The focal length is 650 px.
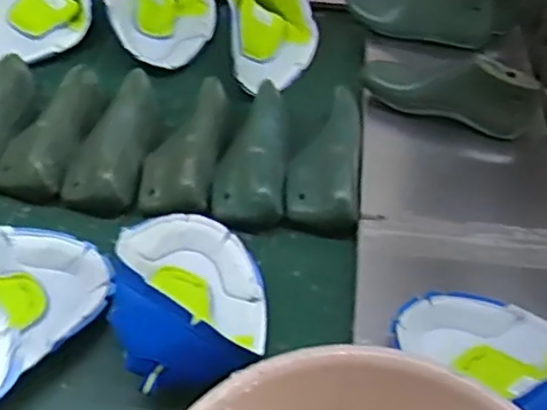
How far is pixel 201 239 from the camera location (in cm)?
75.9

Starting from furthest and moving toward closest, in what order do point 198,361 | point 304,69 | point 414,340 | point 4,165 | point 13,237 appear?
point 304,69 → point 4,165 → point 13,237 → point 414,340 → point 198,361

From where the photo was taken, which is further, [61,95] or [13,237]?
[61,95]

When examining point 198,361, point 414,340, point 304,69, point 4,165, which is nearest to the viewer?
point 198,361

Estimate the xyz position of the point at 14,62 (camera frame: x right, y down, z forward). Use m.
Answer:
(-0.368, -0.203, 0.935)

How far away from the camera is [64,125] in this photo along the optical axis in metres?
0.84

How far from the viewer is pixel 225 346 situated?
0.59 meters

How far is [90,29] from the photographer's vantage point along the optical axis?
104.4cm

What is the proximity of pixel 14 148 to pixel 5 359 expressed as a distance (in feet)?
1.70

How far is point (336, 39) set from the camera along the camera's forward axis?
108.4 centimetres

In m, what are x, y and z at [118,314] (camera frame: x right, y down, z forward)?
(-0.145, 0.102, 0.613)

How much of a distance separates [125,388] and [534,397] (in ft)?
1.26

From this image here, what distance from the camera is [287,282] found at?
29.29 inches

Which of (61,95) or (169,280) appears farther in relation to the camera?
(61,95)

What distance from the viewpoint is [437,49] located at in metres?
0.95

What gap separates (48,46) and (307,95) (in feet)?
1.37

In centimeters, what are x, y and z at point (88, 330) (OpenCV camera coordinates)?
(-18.4, 12.5, 65.7)

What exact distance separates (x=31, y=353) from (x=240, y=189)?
0.968 feet

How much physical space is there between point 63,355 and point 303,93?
0.54 metres

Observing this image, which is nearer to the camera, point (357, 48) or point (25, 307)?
point (25, 307)

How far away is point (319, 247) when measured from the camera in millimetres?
774

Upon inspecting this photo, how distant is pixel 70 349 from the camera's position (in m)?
0.65

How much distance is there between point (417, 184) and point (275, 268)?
12.44 inches
